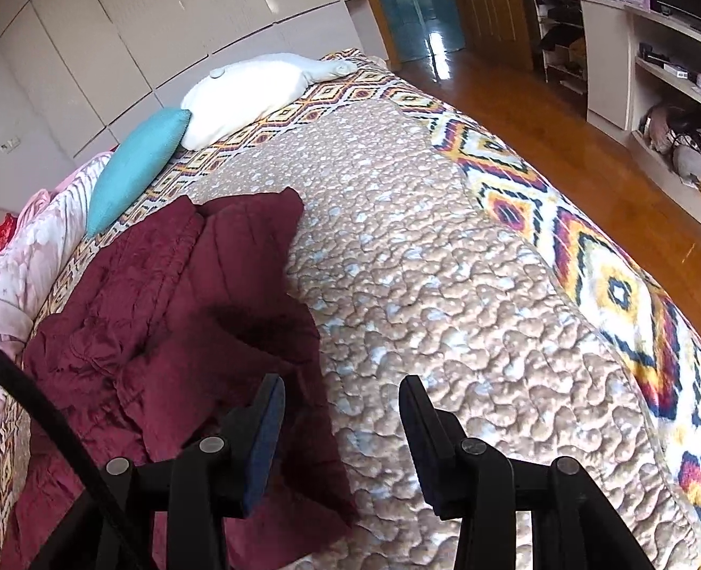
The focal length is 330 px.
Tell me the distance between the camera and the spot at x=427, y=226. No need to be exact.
~30 centimetres.

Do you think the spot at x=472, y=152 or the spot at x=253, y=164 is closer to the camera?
The spot at x=472, y=152.

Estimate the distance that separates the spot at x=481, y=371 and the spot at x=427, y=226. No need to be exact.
~15 centimetres.

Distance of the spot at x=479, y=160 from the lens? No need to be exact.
~35 centimetres.

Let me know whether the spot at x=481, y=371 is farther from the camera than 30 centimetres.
No.

